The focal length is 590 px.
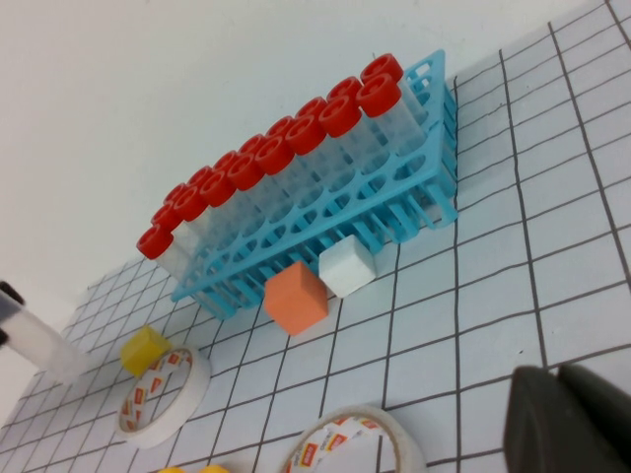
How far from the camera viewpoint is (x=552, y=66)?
1.557ft

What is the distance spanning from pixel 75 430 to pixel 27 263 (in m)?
0.35

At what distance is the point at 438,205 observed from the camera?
16.09 inches

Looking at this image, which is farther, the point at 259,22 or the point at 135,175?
the point at 135,175

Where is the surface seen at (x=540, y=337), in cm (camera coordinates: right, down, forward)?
(11.8, 4.7, 30.5)

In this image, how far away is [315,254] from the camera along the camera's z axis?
45.5cm

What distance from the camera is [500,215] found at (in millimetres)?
390

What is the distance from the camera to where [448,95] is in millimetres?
515

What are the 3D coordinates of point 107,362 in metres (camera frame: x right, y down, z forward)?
(-0.205, 0.120, 0.614)

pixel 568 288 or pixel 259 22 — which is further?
pixel 259 22

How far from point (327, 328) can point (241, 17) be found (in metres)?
0.33

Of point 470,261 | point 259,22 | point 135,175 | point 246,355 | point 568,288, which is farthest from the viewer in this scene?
point 135,175

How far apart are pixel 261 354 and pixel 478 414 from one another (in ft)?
0.64

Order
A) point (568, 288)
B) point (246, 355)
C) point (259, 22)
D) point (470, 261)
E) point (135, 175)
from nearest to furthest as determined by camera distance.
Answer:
point (568, 288)
point (470, 261)
point (246, 355)
point (259, 22)
point (135, 175)

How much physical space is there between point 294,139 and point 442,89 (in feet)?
0.41

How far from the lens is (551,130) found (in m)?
0.42

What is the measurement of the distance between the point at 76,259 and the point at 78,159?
166mm

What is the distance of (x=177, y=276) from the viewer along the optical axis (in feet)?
1.65

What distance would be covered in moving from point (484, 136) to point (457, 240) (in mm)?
113

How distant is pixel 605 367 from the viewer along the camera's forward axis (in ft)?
0.89

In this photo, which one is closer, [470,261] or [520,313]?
[520,313]

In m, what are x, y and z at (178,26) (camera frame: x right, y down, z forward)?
(-0.126, -0.214, 0.586)

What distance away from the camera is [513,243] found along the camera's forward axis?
36.5 centimetres
